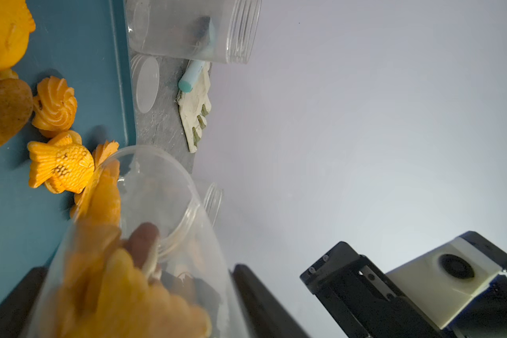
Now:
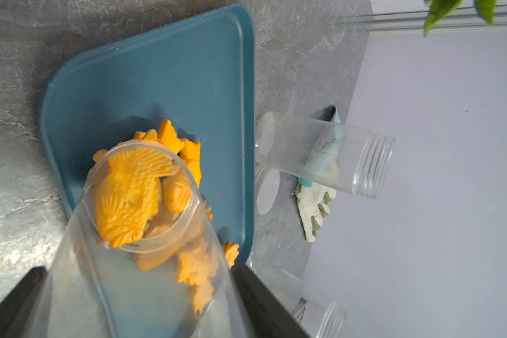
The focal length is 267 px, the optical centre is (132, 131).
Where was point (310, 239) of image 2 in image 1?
[192, 150]
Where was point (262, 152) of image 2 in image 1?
[138, 38]
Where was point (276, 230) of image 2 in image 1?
[162, 139]
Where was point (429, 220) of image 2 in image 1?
[275, 118]
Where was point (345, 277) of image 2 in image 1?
[219, 179]
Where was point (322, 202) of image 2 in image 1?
[200, 114]
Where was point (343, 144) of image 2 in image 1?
[215, 5]
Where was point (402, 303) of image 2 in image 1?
[258, 189]
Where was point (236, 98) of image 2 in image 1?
out of view
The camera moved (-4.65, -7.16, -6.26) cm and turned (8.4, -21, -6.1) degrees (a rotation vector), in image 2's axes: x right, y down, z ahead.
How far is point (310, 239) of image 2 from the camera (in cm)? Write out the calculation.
In image 1: (192, 150)
Lens distortion: small, but non-square pixels can throw off triangulation
Depth by eye ≈ 59.8 cm
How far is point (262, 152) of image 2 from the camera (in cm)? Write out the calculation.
In image 1: (138, 38)
Lens distortion: small, but non-square pixels can throw off triangulation
Depth by eye ≈ 33.1 cm
